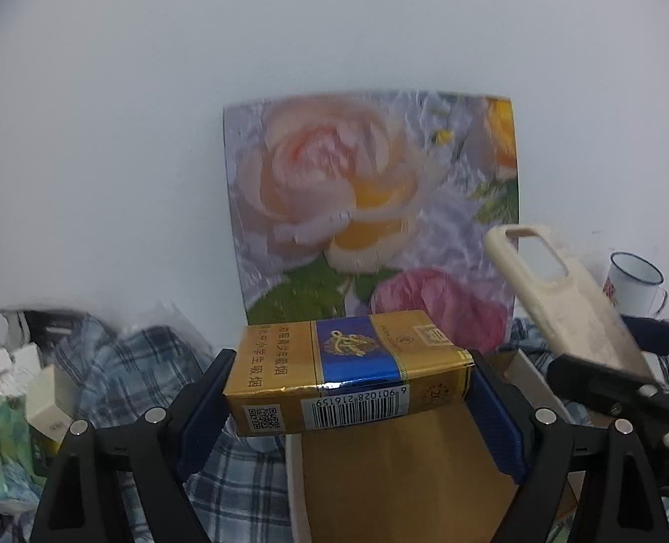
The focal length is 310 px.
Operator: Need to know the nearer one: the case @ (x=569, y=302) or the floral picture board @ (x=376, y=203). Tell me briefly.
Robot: The case is the nearer one.
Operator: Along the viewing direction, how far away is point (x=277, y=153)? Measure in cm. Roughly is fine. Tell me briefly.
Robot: Estimated at 26 cm.
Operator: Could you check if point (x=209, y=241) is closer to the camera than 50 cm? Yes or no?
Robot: yes
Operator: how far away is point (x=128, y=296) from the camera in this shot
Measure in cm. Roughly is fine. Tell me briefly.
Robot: 34 cm or so.
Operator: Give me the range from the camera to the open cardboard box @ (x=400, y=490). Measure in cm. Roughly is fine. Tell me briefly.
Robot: 20 cm.
